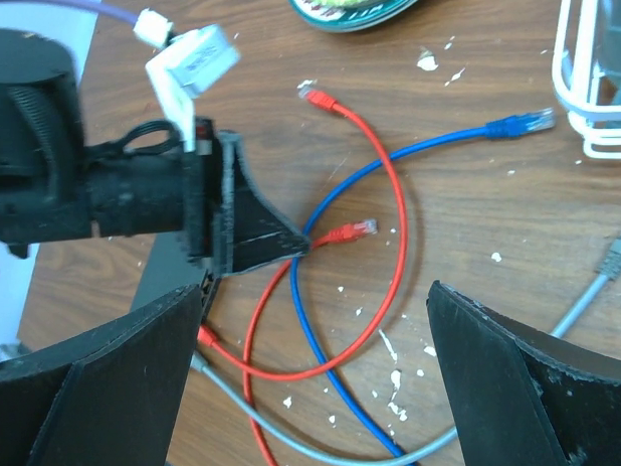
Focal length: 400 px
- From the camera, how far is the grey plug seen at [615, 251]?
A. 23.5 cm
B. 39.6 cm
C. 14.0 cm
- A. 23.5 cm
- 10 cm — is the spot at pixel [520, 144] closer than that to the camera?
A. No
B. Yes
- A. No
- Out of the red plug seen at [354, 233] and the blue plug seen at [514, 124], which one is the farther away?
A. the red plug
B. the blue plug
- A. the red plug
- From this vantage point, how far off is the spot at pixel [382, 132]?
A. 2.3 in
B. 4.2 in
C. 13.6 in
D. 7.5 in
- C. 13.6 in
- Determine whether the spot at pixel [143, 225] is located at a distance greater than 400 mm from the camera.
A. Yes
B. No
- B. No
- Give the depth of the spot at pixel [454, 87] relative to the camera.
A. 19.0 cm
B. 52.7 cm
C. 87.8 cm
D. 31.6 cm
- D. 31.6 cm
